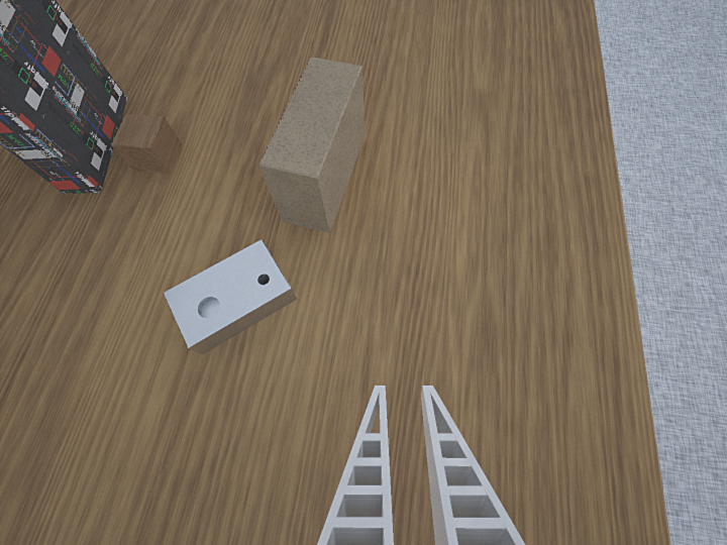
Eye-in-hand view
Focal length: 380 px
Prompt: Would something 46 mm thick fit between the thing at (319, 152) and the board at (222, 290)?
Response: No

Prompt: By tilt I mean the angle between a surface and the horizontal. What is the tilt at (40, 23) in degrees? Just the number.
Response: 90

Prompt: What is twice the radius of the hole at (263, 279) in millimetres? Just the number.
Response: 7

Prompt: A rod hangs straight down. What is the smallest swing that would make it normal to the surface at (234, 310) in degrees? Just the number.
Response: 0

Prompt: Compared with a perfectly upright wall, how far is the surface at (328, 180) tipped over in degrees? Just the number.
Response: 0

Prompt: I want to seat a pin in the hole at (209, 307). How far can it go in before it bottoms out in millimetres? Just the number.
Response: 5

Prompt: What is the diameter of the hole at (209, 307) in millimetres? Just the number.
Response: 12

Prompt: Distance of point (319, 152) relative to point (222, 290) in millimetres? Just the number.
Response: 90

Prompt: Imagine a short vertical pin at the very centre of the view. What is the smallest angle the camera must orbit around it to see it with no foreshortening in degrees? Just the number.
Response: 67

